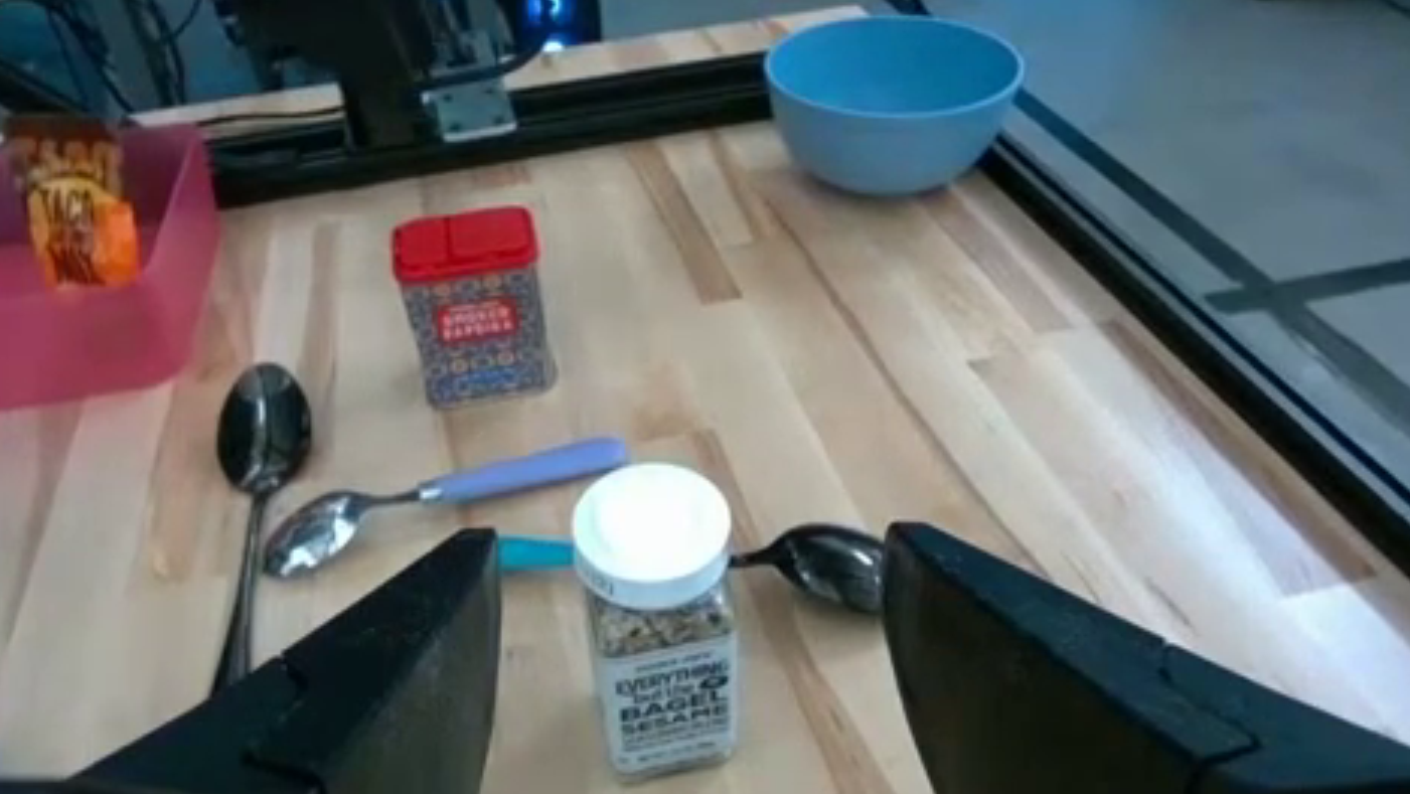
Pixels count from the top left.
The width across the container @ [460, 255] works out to 6 centimetres.
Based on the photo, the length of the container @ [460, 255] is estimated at 9 centimetres.
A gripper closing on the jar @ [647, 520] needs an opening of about 4 centimetres.
